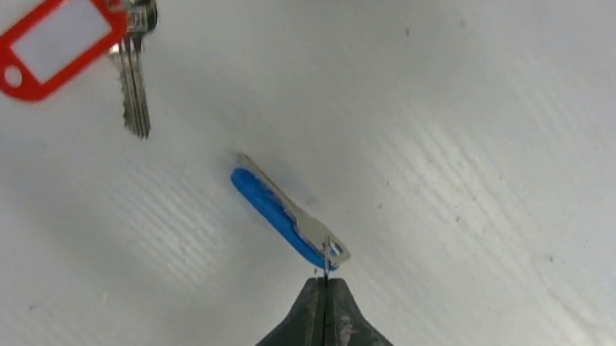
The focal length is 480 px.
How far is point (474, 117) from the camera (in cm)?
17.8
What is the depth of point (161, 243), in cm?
17.1
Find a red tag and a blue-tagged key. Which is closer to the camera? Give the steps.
Red tag: pixel (77, 22), depth ≈ 15.1 cm
Blue-tagged key: pixel (307, 234), depth ≈ 17.6 cm
Depths: 15.1 < 17.6
Answer: red tag
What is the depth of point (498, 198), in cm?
18.6
